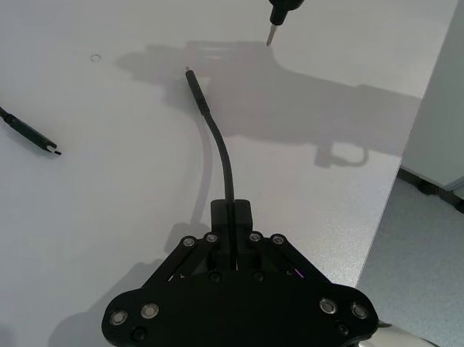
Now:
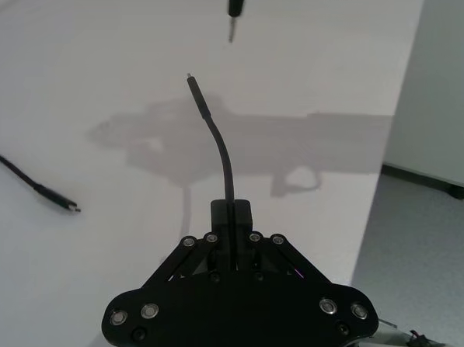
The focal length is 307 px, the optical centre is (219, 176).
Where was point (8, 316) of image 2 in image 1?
out of view
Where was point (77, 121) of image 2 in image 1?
[64, 45]
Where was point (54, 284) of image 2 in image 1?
[22, 239]
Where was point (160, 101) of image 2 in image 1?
[167, 38]
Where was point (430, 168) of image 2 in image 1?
[408, 161]
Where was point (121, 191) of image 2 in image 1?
[113, 138]
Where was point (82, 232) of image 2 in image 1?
[62, 180]
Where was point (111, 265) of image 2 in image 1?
[94, 225]
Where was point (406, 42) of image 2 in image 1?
[444, 21]
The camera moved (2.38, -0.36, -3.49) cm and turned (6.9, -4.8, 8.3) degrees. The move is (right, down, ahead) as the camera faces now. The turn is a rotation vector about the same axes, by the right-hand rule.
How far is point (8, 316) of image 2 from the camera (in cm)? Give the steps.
Match in image 1: out of view, so can't triangulate
Estimated depth ≈ 19.1 cm
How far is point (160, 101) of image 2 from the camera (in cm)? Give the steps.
Match in image 1: (167, 38)
Lens distortion: small
Corrected for the turn = (167, 38) rotated by (-6.9, 4.8, -8.3) degrees = (179, 88)
Shift in x = 179 − 160 = 19 px
Pixels from centre = 179 − 219 = -40 px
Depth = (focal length × move right − pixels from centre × move ahead) / shift = (307 × 2.38 − (-40) × (-3.49)) / 19 = (730.66 − 139.6) / 19 = 591.06 / 19 = 31.1 cm
